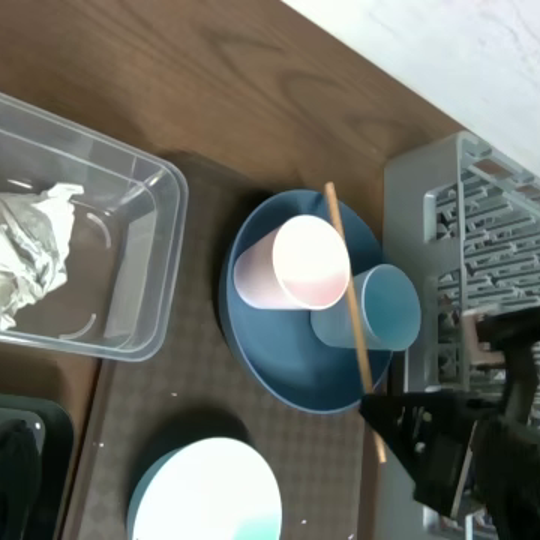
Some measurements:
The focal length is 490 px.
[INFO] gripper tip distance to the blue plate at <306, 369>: 0.383 m
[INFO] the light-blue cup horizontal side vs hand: right
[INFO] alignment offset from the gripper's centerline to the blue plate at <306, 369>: right 0.052 m / down 0.219 m
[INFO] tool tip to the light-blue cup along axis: 0.318 m
